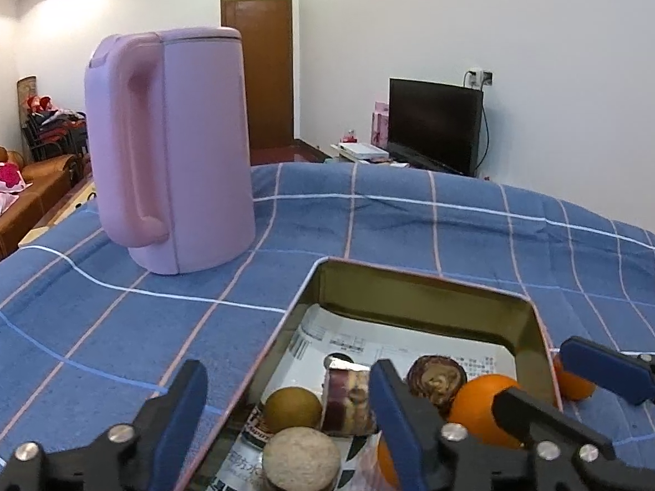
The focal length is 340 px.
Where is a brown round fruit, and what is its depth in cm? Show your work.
Location: (288, 408)
Endpoints: (263, 413), (321, 404)
Size in pixels = √((321 - 263)² + (413 - 404)²) = 59 px
Actual size ≈ 2.7 cm
Depth = focal length · actual size / size in pixels = 340 · 2.7 / 59 = 15.6 cm
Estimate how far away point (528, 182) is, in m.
1.178
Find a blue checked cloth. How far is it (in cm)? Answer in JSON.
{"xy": [54, 347], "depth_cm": 20.6}
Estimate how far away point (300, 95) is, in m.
3.784
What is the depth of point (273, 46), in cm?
342.2
